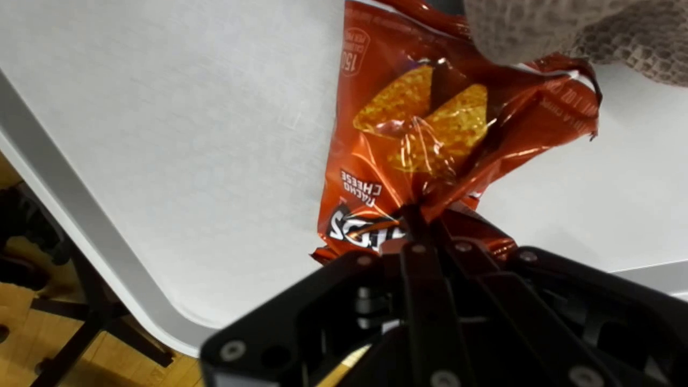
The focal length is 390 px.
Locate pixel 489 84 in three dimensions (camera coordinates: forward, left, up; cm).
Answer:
(13.8, -5.0, 3.7)

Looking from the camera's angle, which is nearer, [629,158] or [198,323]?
[629,158]

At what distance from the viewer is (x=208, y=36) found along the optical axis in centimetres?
19.5

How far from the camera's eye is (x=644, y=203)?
21.3cm

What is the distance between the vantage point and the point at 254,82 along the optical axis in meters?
0.204

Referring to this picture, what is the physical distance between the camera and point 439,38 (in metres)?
0.141

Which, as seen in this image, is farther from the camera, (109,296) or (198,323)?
(109,296)

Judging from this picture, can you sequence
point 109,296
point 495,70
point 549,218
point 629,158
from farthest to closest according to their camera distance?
point 109,296
point 549,218
point 629,158
point 495,70

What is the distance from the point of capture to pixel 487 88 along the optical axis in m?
0.138

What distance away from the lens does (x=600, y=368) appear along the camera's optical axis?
70mm

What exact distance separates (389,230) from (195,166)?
0.440ft

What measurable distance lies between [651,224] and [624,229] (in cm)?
1.3

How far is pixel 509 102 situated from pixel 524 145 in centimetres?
1.6

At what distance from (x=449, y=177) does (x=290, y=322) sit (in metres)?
0.083

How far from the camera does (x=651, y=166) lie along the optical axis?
0.663ft

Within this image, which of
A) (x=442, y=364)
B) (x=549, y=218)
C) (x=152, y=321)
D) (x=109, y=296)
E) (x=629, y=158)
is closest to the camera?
(x=442, y=364)

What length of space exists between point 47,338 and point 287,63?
1.873 meters

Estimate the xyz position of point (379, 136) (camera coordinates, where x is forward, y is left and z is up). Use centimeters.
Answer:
(14.7, -1.2, 2.0)

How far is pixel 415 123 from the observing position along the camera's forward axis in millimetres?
143

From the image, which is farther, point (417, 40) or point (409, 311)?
point (417, 40)

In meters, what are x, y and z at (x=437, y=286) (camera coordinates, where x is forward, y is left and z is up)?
(0.097, -0.022, -0.024)

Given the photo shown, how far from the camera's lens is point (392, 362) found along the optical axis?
8.2 cm

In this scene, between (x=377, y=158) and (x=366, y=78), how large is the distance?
0.030 meters
